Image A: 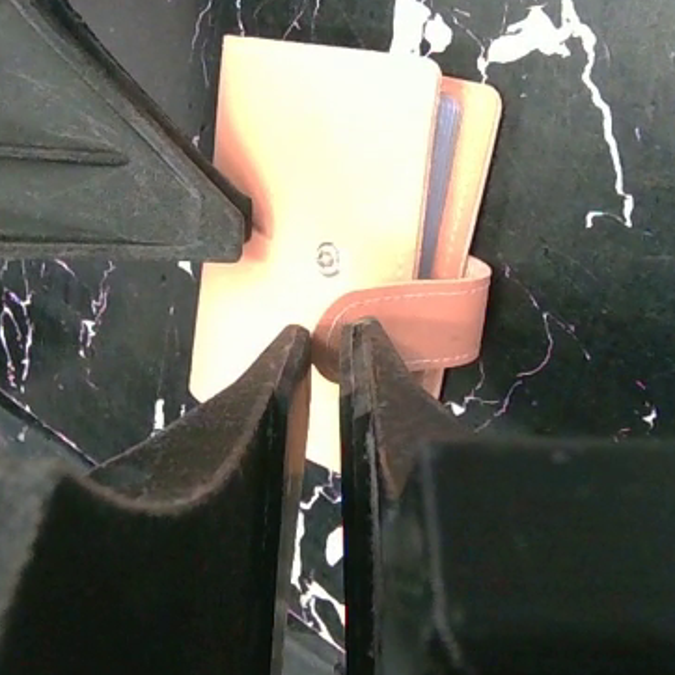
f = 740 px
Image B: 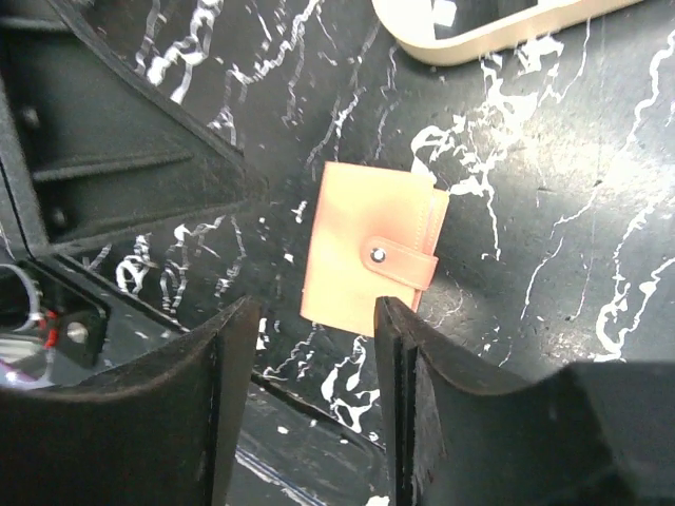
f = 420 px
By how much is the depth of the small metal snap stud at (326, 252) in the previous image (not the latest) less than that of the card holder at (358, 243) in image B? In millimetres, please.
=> 76 millimeters.
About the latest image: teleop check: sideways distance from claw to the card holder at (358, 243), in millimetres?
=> 23 millimeters to the right.
